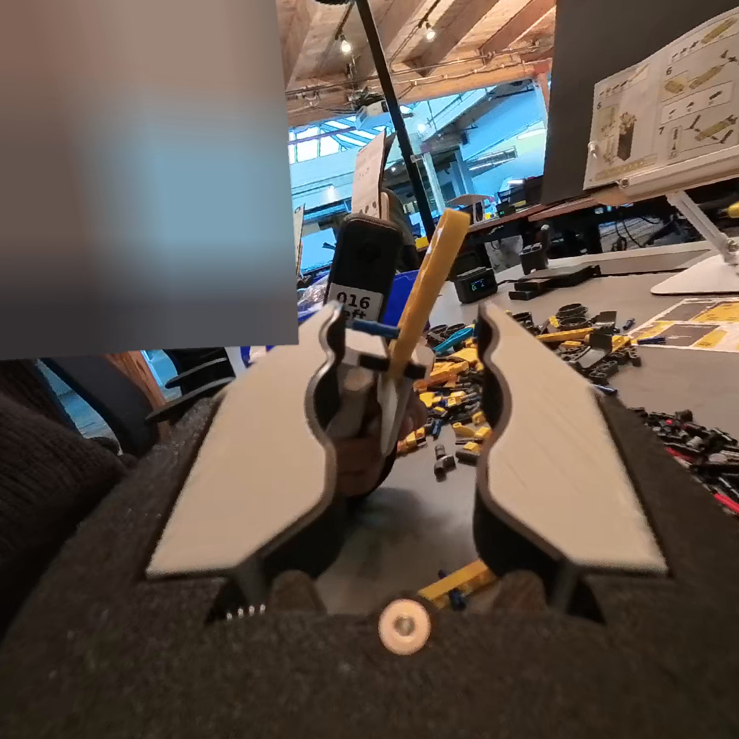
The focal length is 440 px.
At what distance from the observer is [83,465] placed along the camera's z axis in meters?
0.274

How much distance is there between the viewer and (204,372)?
1.699 metres

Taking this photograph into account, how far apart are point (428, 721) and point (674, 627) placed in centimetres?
3.4

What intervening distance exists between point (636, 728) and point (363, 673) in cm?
2.8

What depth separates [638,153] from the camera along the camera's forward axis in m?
0.451

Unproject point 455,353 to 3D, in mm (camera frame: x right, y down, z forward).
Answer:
(108, -20, 517)

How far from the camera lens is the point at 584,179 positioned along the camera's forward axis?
0.525 m

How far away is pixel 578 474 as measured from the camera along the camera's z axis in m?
0.074

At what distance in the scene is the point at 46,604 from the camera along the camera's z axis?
0.065m

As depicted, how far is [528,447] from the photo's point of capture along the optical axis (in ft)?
0.262

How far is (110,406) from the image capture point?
1220 mm

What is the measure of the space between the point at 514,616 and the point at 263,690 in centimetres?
2.9

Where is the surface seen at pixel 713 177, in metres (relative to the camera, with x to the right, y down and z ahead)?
(0.334, -0.186, 0.381)

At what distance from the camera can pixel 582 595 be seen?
0.202ft

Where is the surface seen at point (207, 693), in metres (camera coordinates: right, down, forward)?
(-0.017, 0.034, 0.051)

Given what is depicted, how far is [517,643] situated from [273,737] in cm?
2.7

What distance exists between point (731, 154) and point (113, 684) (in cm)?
51.6
